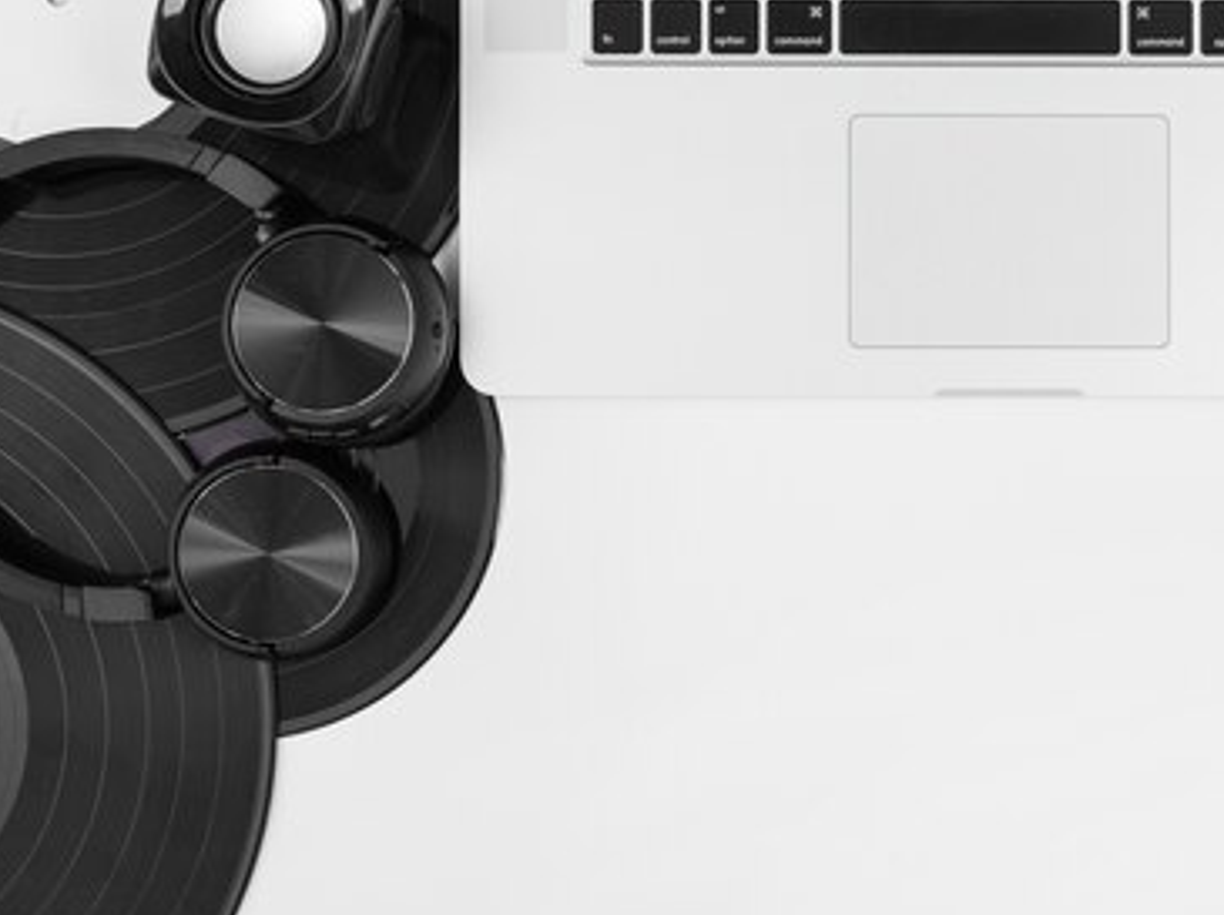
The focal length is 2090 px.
viewer distance to the space bar key at (x=980, y=28) = 26.3 inches
distance the spot at (x=88, y=28) to the space bar key at (x=980, y=28) = 11.5 inches
distance camera to the spot at (x=1024, y=695) = 27.2 inches
